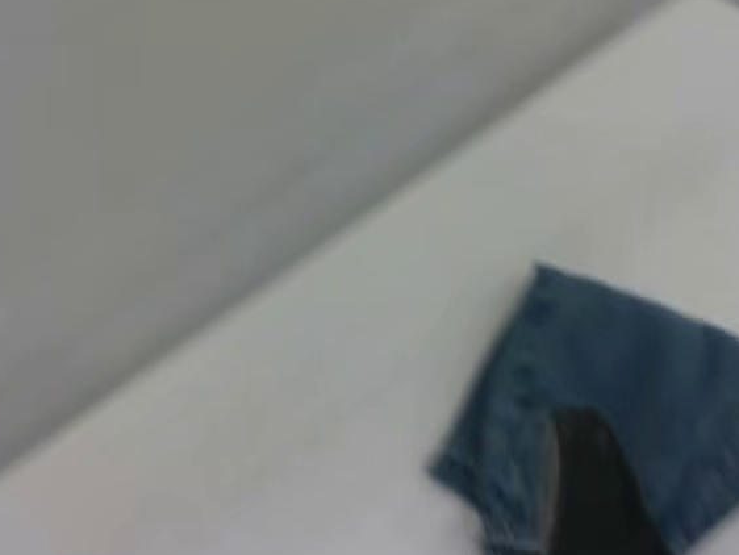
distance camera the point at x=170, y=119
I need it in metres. 0.673m
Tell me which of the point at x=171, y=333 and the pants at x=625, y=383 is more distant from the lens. the point at x=171, y=333
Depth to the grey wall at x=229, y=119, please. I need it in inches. 27.9in
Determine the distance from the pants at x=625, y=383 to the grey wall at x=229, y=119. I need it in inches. 15.8in
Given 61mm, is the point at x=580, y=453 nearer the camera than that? nope
